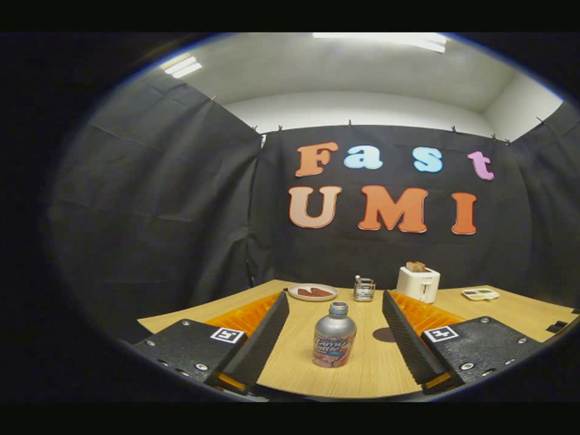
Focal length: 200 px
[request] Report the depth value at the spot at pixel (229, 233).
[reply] Close to 43.9 in.
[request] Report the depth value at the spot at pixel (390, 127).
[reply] Close to 36.7 in.
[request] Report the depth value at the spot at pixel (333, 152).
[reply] Close to 41.0 in.
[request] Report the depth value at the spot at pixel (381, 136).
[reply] Close to 37.2 in.
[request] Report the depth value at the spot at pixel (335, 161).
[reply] Close to 40.5 in.
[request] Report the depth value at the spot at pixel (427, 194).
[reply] Close to 31.8 in.
